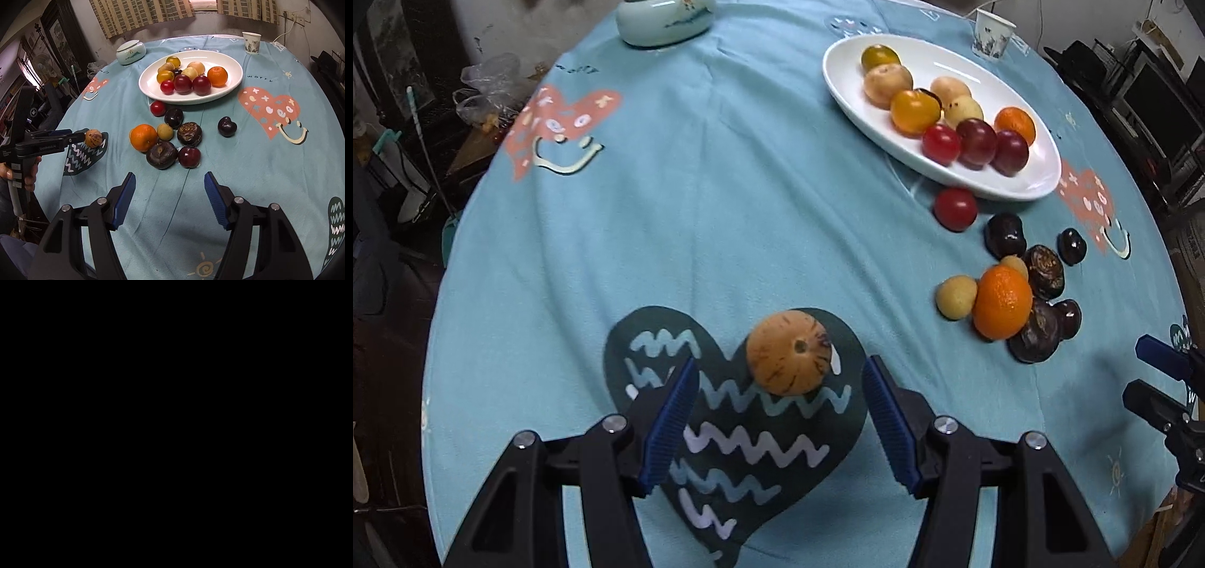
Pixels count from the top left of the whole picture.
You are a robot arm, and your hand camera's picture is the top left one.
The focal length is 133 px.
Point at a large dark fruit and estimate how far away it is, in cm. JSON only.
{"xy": [161, 154], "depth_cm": 19.1}
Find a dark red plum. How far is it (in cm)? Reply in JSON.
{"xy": [189, 156], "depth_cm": 17.9}
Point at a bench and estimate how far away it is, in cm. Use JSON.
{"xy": [270, 161], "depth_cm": 16.0}
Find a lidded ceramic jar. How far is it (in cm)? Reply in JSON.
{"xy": [131, 52], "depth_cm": 43.2}
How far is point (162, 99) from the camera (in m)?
0.234
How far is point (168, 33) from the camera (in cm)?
88.3
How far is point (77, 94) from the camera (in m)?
1.456
